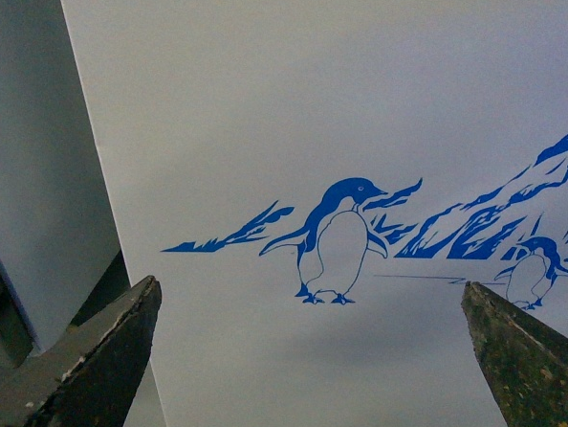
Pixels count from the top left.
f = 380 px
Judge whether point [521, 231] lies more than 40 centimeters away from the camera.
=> nope
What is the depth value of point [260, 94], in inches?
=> 9.3 inches
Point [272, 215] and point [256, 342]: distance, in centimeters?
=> 12.7 centimeters
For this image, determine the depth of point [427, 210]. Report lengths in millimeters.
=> 270 millimeters
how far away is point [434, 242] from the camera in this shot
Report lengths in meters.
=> 0.282 meters
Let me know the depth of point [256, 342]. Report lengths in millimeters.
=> 333 millimeters
